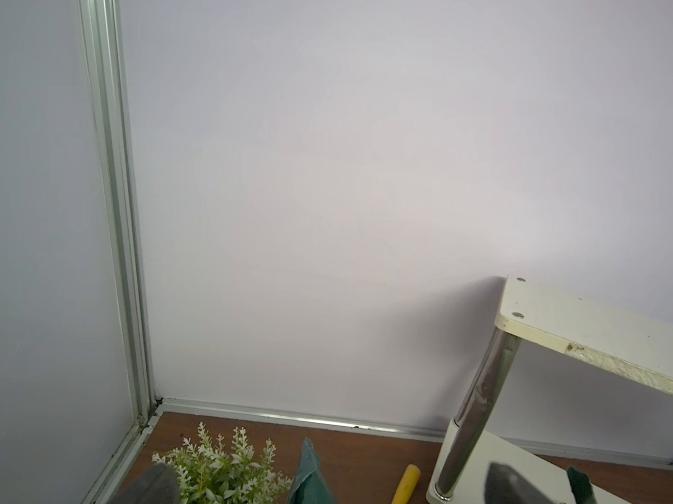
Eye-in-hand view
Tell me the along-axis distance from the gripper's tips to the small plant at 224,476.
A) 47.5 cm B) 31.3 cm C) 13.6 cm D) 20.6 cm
C
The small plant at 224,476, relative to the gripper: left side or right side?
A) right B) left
B
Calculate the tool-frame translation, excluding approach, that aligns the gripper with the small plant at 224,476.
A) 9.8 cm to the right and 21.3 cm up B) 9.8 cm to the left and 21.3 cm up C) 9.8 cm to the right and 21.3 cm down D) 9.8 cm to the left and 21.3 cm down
D
